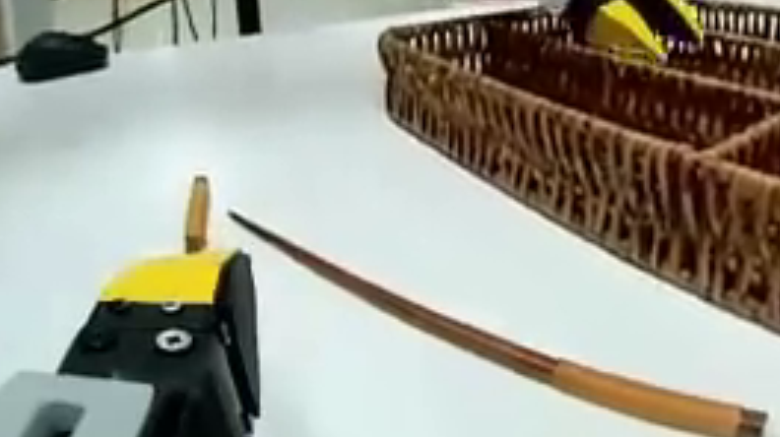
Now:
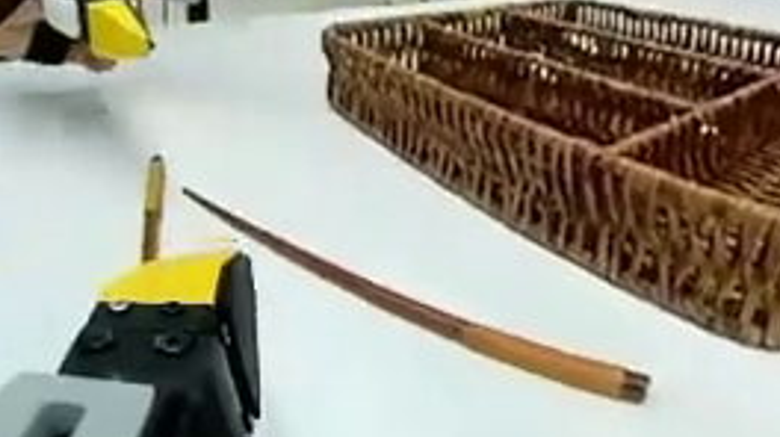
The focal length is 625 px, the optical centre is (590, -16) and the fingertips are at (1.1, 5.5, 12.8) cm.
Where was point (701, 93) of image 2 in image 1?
out of view
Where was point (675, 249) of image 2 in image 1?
out of view
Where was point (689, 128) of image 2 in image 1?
out of view
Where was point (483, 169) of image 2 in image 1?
[562, 181]
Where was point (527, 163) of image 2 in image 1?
[613, 172]
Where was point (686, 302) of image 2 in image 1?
out of view
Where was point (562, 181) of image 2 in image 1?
[655, 191]
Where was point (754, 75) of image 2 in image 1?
out of view
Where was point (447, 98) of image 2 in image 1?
[519, 103]
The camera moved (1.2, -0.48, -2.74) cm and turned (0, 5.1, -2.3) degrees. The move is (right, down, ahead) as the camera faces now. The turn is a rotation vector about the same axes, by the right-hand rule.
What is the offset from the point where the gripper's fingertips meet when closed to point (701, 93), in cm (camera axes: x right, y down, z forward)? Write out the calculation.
Same point in image 1: out of view, so can't triangulate
Estimated depth ≈ 38.3 cm
Right of the camera ≈ 6.9 cm
Down from the camera ≈ 6.8 cm
From the fingertips = (right, down, depth) - fingertips = (6.9, 6.8, 38.3) - (1.1, 5.5, 12.8) = (5.8, 1.3, 25.5) cm
Between the fingers? no
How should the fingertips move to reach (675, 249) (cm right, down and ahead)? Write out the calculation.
Same point in image 1: out of view, so can't triangulate
Estimated depth ≈ 19.9 cm
Right of the camera ≈ 2.9 cm
Down from the camera ≈ 9.1 cm
From the fingertips = (right, down, depth) - fingertips = (2.9, 9.1, 19.9) - (1.1, 5.5, 12.8) = (1.8, 3.6, 7.1) cm
Between the fingers? no
